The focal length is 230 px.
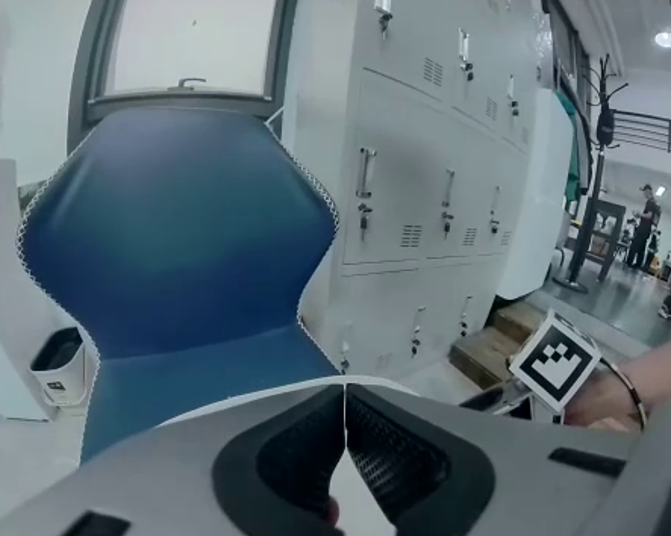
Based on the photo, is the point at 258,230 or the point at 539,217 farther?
the point at 539,217

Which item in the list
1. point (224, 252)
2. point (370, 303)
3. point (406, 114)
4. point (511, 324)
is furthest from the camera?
point (511, 324)

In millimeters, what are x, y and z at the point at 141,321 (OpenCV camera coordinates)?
(-302, 82, 293)

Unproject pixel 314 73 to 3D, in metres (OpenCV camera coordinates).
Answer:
(-0.069, -0.596, 0.581)

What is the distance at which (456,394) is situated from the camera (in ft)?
2.694

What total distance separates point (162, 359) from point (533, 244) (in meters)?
1.437

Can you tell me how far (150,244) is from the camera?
0.913 feet

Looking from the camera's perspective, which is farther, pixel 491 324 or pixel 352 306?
pixel 491 324

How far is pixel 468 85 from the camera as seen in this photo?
53.1cm

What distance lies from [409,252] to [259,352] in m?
0.485

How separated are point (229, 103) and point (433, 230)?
1058 millimetres

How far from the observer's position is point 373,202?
0.542 m

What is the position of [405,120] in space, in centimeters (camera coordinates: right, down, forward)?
(16.9, -36.7, 49.7)

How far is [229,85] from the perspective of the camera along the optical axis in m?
0.879

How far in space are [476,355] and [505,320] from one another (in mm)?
319

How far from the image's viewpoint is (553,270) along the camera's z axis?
4.949ft

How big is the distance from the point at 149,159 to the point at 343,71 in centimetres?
43.5

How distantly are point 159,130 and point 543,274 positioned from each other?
1.778 metres

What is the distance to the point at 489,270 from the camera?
2.963ft

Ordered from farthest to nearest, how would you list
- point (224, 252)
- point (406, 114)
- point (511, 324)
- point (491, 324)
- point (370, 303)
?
point (491, 324), point (511, 324), point (370, 303), point (406, 114), point (224, 252)

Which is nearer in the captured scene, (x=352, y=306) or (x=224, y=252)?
(x=224, y=252)

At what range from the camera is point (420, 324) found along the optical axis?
2.622ft

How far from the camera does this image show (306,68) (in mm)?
635
